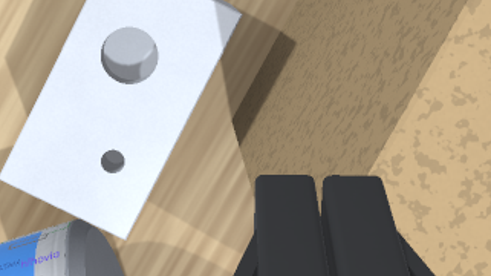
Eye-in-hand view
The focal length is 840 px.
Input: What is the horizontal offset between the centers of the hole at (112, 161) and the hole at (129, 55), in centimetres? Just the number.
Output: 3.2
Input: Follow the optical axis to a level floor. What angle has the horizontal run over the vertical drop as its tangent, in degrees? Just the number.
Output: 13
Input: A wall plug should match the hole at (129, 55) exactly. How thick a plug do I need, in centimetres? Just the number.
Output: 1.7
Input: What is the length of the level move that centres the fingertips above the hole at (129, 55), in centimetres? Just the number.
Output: 3.3
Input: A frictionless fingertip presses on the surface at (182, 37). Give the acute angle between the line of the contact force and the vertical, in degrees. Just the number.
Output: 0
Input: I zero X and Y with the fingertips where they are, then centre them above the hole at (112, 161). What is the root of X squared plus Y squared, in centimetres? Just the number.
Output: 4.7
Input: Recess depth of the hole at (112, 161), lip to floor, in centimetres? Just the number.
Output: 1.3
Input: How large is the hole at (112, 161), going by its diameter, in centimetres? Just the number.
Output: 0.7
